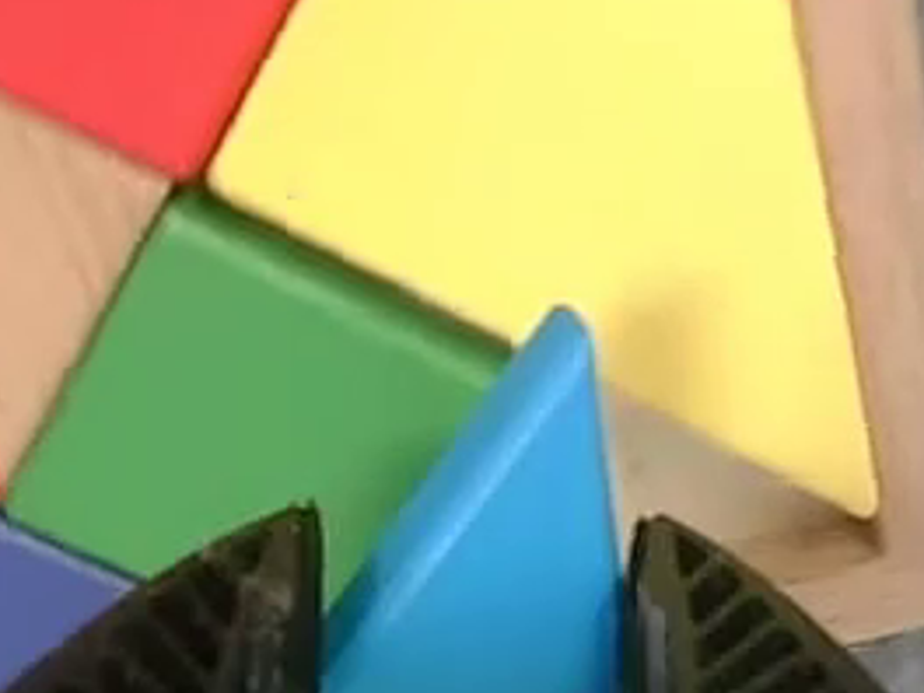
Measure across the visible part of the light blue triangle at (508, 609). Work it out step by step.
Physical size ≈ 2.2 cm
Endpoints: (326, 635), (621, 594)
Size in pixels = √((621 - 326)² + (635 - 594)²) = 298 px
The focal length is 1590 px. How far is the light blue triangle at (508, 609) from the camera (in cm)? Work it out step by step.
Depth = focal length × physical size / size in pixels = 1590 × 2.2 / 298 = 11.7 cm
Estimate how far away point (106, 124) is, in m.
0.133
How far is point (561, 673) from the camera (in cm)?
11.9
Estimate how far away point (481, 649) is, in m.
0.117
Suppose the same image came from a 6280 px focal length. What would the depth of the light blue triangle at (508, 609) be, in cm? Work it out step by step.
Depth = focal length × physical size / size in pixels = 6280 × 2.2 / 298 = 46.4 cm
